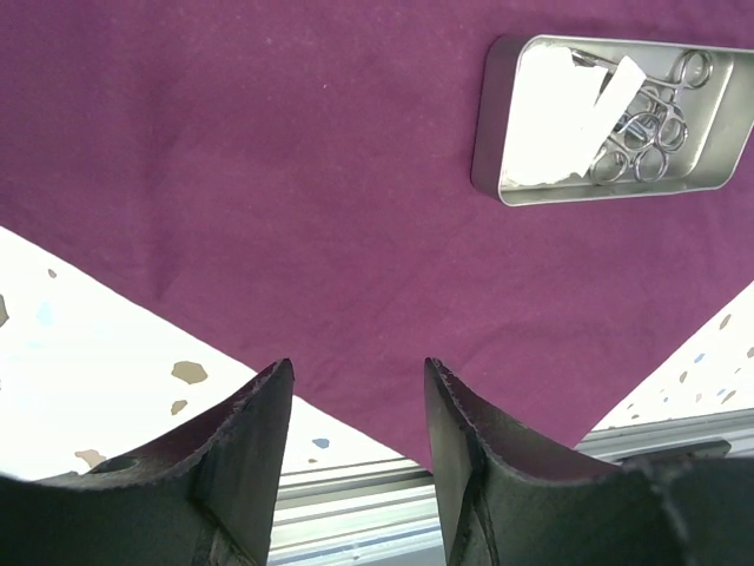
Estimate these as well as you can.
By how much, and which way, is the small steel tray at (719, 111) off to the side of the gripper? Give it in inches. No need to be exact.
right 10
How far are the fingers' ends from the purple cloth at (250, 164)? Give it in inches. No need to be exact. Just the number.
5
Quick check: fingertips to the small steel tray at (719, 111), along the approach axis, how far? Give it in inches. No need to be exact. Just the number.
9
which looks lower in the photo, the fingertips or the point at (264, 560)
the point at (264, 560)
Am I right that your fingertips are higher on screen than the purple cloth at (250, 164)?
no
